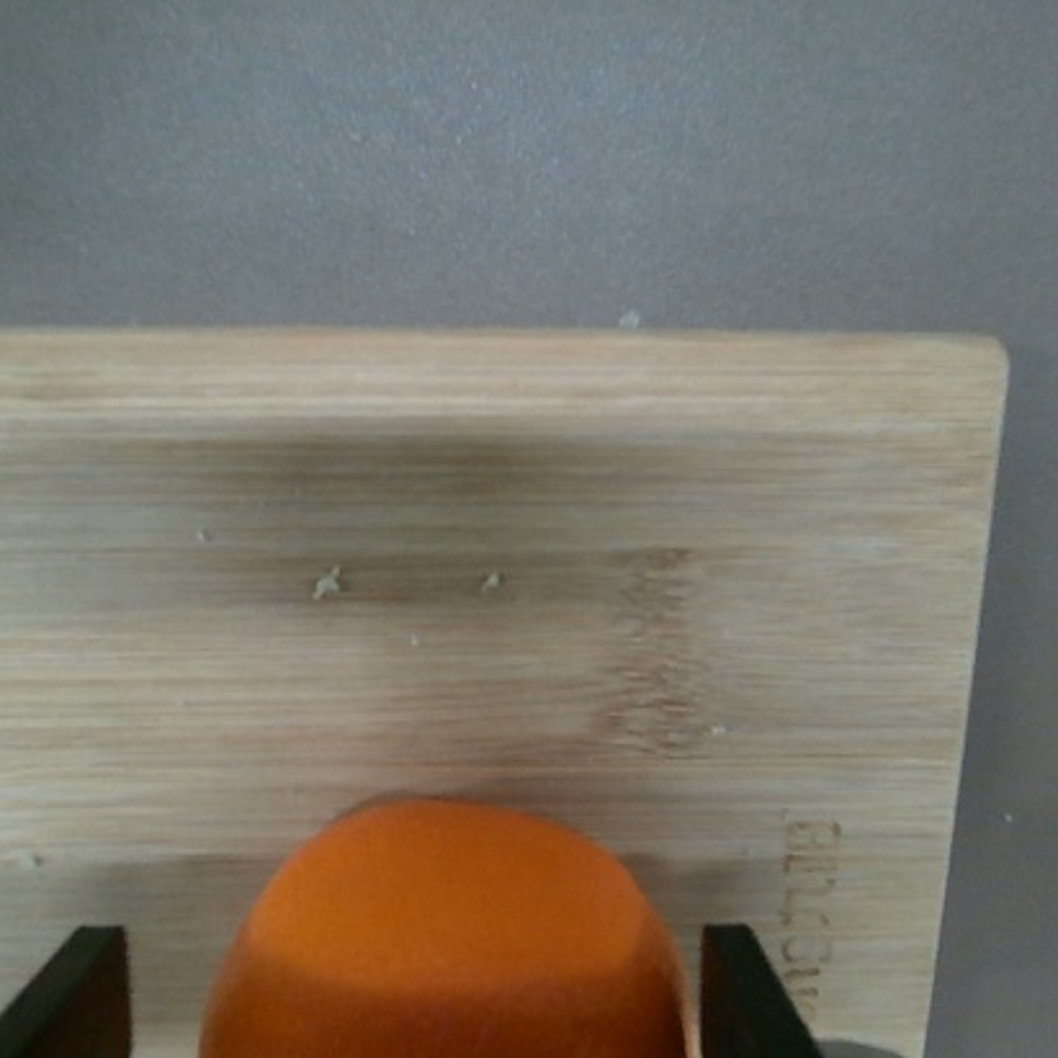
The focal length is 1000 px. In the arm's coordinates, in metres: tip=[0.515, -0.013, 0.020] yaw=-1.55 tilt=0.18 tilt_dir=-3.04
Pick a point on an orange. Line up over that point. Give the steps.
Orange: pixel (449, 1000)
Spot straight below the gripper: (416, 949)
Gap right in the image ≈ 0.006 m
Gap up in the image ≈ 0.017 m (measured parallel to the ground, though from here the point appears below the landing spot)
Image right, in the arm's axes = (cos(yaw), sin(yaw)) = (cos(-1.55), sin(-1.55)) = (0.021, -1.000)
Image up, in the arm's axes = (-sin(yaw), cos(yaw)) = (1.000, 0.021)
Move = gap right × image right + gap up × image up = 0.006 × (0.021, -1.000) + 0.017 × (1.000, 0.021) = (0.017, -0.006) m
Target = tip + move = (0.515, -0.013) + (0.017, -0.006) = (0.532, -0.019) m
Distance to move = √(0.017² + (-0.006)²) = 0.018 m
Lined up before the move (within 0.02 m)? 0.018 < 0.02, so yes
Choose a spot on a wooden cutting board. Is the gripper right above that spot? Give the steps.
Wooden cutting board: pixel (317, 539)
Spot straight below the gripper: (416, 949)
Gap right in the image ≈ -0.014 m
Gap up in the image ≈ 0.066 m
Image right, in the arm's axes = (cos(yaw), sin(yaw)) = (cos(-1.55), sin(-1.55)) = (0.021, -1.000)
Image up, in the arm's axes = (-sin(yaw), cos(yaw)) = (1.000, 0.021)
Move = gap right × image right + gap up × image up = -0.014 × (0.021, -1.000) + 0.066 × (1.000, 0.021) = (0.066, 0.015) m
Target = tip + move = (0.515, -0.013) + (0.066, 0.015) = (0.581, 0.002) m
Distance to move = √(0.066² + 0.015²) = 0.068 m
Lined up (within 0.02 m)? 0.068 ≥ 0.02, so no
